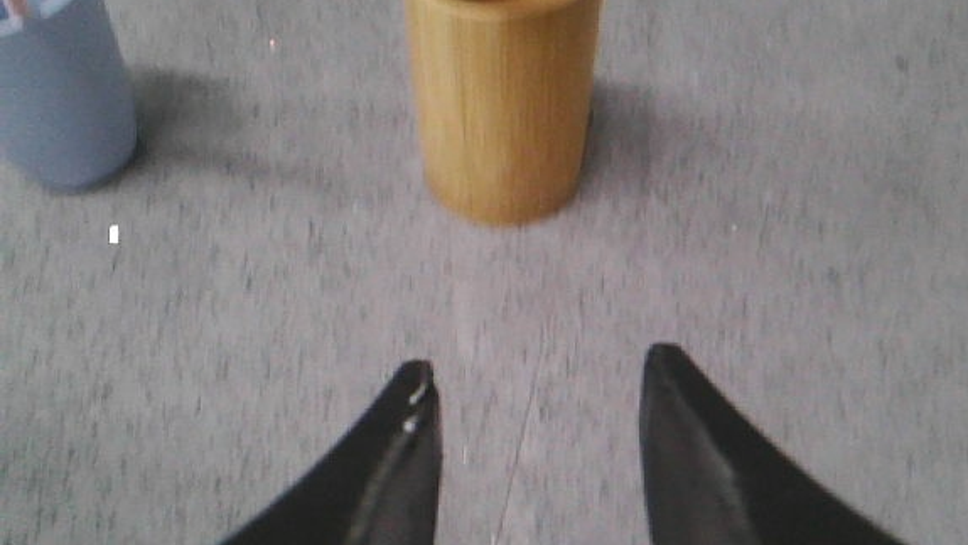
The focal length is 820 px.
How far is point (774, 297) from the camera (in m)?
0.37
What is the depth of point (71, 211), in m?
0.39
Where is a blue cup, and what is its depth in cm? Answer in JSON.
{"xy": [59, 56], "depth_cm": 33.6}
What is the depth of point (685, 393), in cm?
10.1
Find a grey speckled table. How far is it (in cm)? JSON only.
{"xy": [844, 225], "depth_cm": 39.8}
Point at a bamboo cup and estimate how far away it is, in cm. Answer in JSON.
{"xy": [501, 56], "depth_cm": 29.8}
